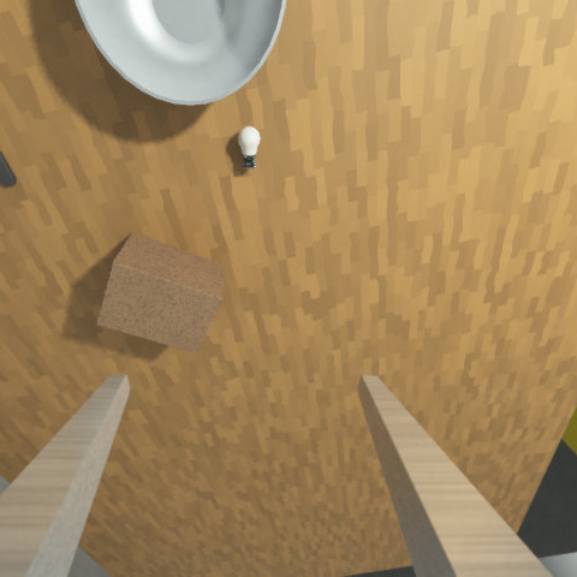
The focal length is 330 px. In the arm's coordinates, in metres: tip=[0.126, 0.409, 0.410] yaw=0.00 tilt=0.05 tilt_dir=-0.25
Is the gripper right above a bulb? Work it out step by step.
Bulb: at (249, 146)
Going straight down, the gripper lands at: (233, 164)
Offset right in the image ≈ 0.017 m
Offset up in the image ≈ 0.022 m
Image right, in the arm's axes = (cos(yaw), sin(yaw)) = (cos(0.00), sin(0.00)) = (1.000, 0.000)
Image up, in the arm's axes = (-sin(yaw), cos(yaw)) = (0.000, 1.000)
Move = offset right × image right + offset up × image up = 0.017 × (1.000, 0.000) + 0.022 × (0.000, 1.000) = (0.017, 0.022) m
Goal = tip + move = (0.126, 0.409) + (0.017, 0.022) = (0.143, 0.431) m
Distance to move = √(0.017² + 0.022²) = 0.028 m
Lined up (within 0.02 m)? 0.028 ≥ 0.02, so no
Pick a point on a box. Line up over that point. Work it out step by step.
Box: at (161, 293)
Going straight down, the gripper lands at: (233, 164)
Offset right in the image ≈ -0.079 m
Offset up in the image ≈ -0.117 m
Image right, in the arm's axes = (cos(yaw), sin(yaw)) = (cos(0.00), sin(0.00)) = (1.000, 0.000)
Image up, in the arm's axes = (-sin(yaw), cos(yaw)) = (0.000, 1.000)
Move = offset right × image right + offset up × image up = -0.079 × (1.000, 0.000) + (-0.117) × (0.000, 1.000) = (-0.079, -0.117) m
Goal = tip + move = (0.126, 0.409) + (-0.079, -0.117) = (0.047, 0.292) m
Distance to move = √((-0.079)² + (-0.117)²) = 0.141 m
Lined up to begin with (within 0.02 m)? 0.141 ≥ 0.02, so no
